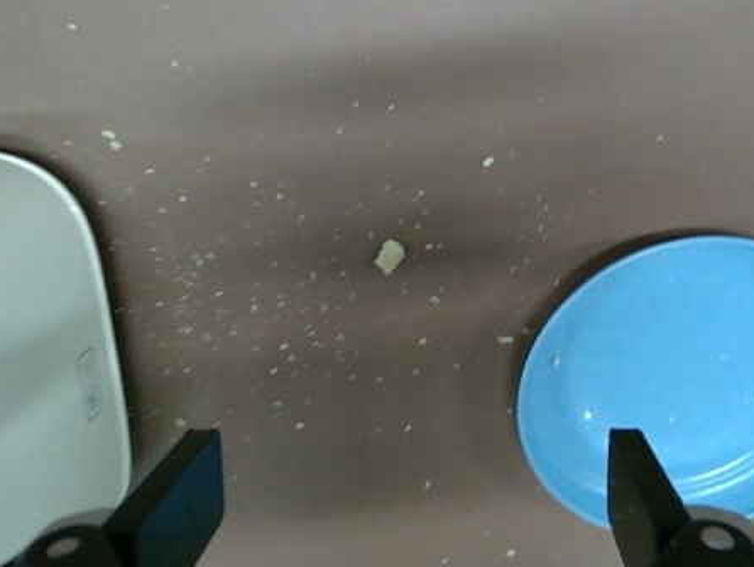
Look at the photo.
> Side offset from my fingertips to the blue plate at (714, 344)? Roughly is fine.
Right by 6 inches.
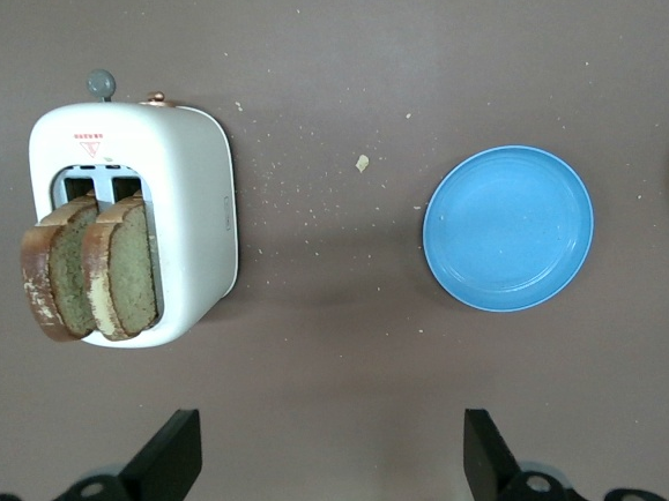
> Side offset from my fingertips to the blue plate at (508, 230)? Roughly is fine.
Right by 7 inches.
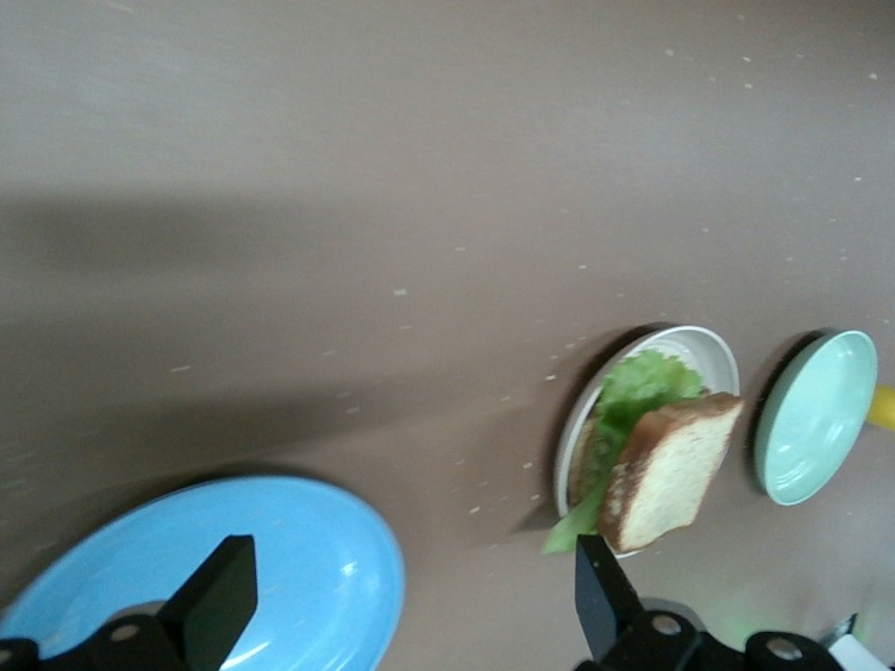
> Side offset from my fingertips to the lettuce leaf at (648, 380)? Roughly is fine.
Right by 6 inches.
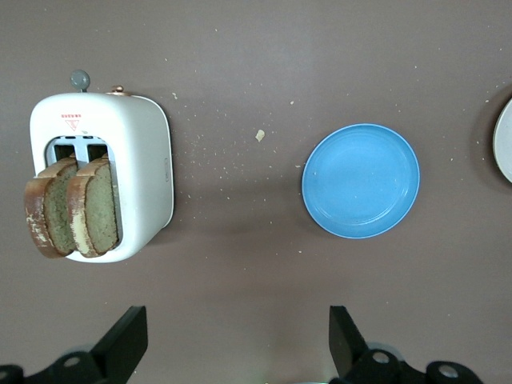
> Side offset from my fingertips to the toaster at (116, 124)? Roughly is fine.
Left by 6 inches.
